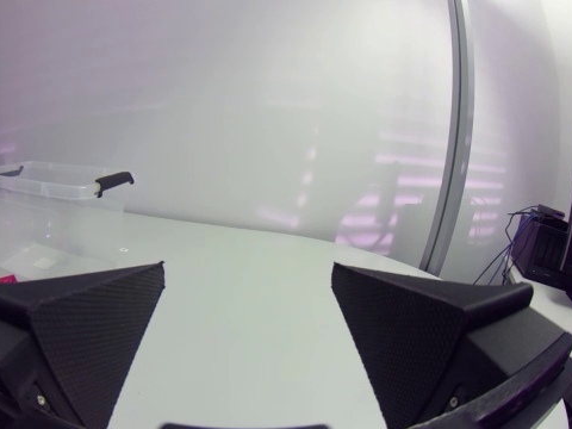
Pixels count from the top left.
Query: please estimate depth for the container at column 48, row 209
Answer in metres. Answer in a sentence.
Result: The depth is 0.255 m.
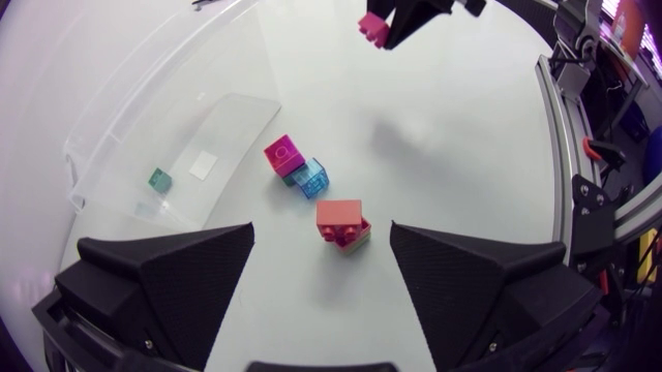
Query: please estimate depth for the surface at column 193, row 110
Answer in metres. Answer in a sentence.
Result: The depth is 0.201 m.
